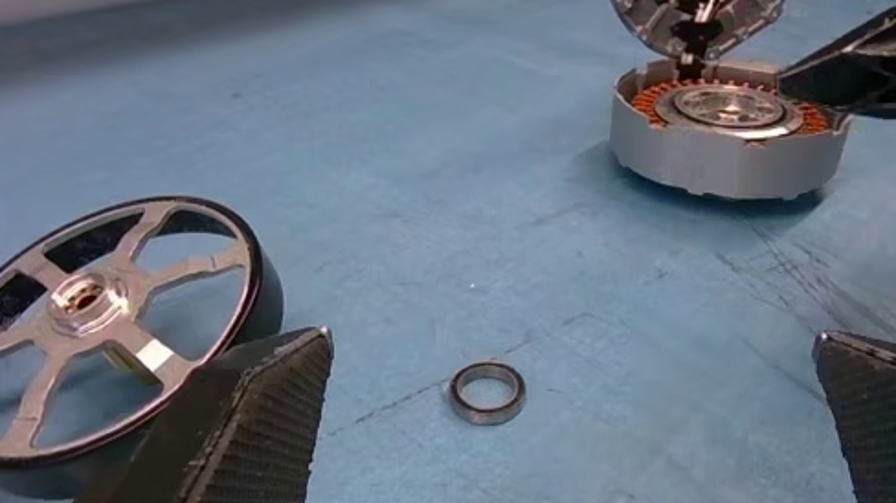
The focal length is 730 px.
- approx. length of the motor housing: 88 mm
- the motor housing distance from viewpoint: 260 mm
